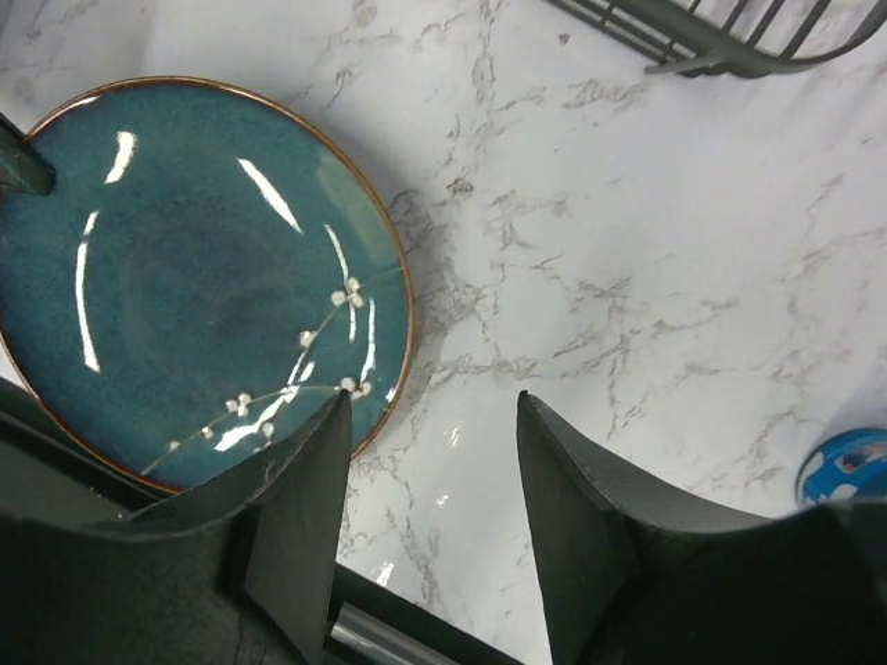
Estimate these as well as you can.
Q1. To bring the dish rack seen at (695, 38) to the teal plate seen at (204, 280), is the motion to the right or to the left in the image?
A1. left

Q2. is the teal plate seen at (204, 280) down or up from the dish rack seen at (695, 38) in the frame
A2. down

